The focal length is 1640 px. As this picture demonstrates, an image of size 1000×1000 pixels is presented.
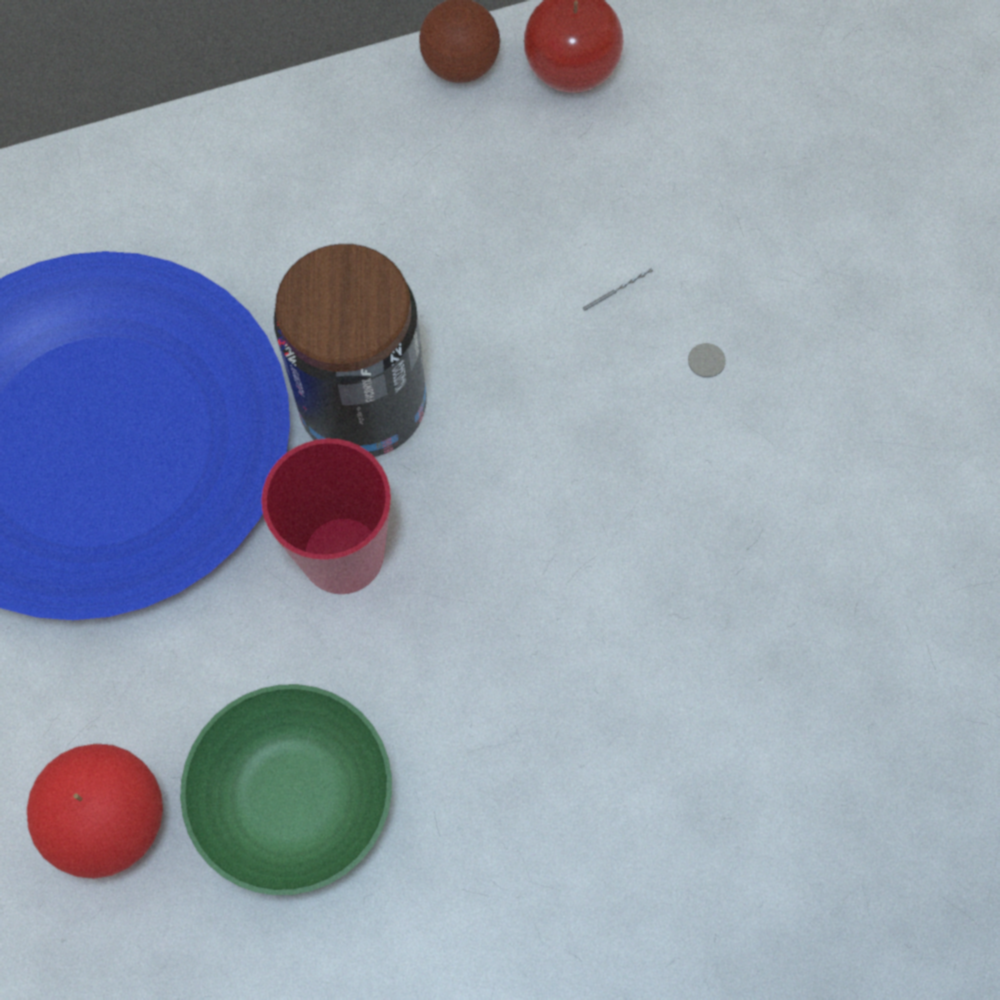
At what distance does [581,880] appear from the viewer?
96.4cm

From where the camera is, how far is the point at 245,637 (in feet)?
3.339

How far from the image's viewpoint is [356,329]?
934mm

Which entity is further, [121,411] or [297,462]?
[121,411]

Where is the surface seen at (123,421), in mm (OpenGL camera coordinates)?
(-245, 51, -1065)

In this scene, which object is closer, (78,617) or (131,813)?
(131,813)

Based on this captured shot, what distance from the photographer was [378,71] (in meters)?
1.165

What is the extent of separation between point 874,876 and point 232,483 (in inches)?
18.15

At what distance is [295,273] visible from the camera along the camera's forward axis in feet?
3.107

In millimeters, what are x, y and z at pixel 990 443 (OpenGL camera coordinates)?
(318, 37, -1062)

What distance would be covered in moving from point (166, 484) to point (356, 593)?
0.470 feet

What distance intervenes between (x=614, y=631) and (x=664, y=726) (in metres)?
0.067

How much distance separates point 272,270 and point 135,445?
0.154 meters

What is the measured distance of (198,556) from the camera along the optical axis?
3.338 ft

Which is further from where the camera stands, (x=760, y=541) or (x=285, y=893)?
(x=760, y=541)

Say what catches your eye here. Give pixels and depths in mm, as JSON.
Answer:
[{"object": "ball", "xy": [459, 40], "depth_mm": 1113}]

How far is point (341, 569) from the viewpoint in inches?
37.72

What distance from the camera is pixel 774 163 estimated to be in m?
1.137
